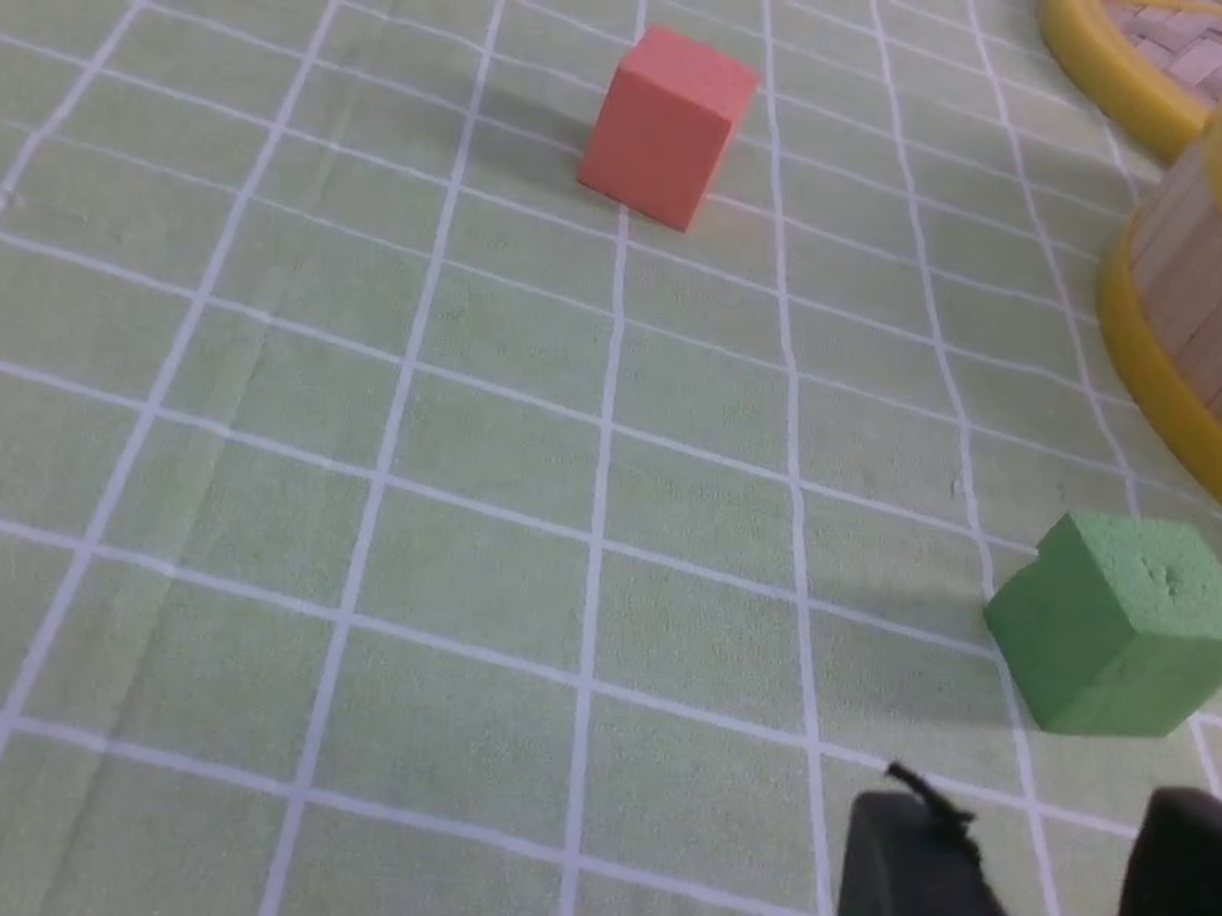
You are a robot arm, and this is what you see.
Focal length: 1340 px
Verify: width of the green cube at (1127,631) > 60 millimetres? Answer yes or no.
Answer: no
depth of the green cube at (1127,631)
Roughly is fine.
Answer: 11 inches
